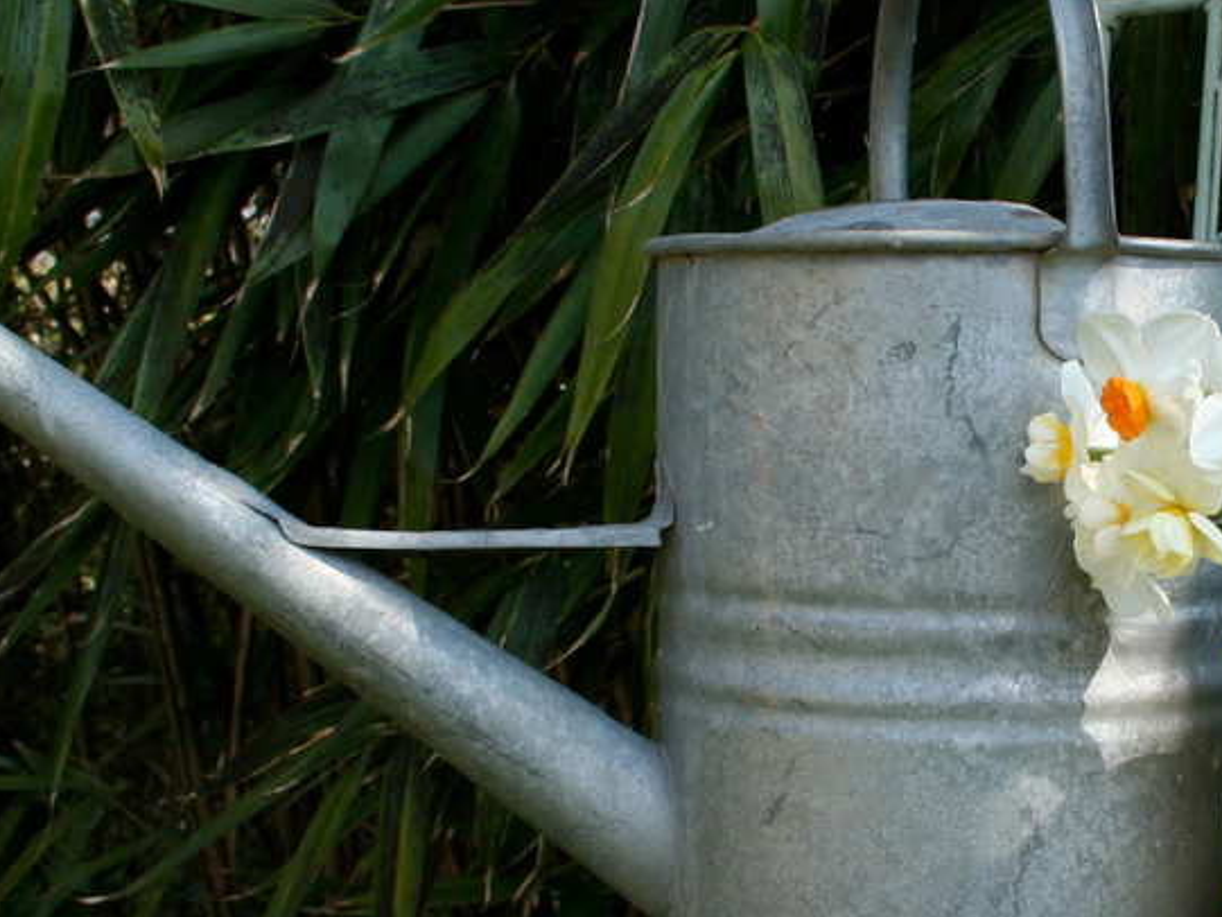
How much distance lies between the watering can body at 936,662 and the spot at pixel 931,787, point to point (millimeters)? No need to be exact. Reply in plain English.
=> Approximately 41 millimetres.
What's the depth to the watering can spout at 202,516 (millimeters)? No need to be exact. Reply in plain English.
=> The depth is 1019 millimetres.
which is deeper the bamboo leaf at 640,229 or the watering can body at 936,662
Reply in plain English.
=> That would be the bamboo leaf.
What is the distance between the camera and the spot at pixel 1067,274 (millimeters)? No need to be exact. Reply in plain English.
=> Estimated at 973 millimetres.
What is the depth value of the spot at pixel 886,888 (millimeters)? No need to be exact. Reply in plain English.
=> Depth: 992 millimetres.
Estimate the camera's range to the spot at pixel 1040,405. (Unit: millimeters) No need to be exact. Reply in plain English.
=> Its depth is about 978 millimetres.
